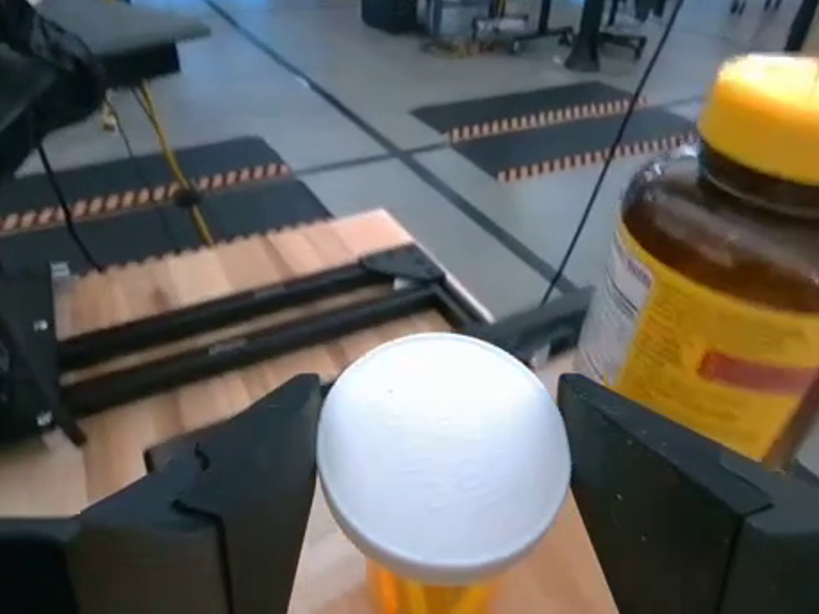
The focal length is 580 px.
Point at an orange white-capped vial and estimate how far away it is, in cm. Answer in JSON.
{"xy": [445, 445], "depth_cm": 9.9}
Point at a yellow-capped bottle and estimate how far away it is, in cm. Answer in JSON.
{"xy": [780, 240], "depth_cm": 13.5}
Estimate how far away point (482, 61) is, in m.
4.231
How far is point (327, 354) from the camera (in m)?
0.471
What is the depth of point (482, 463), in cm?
9.8
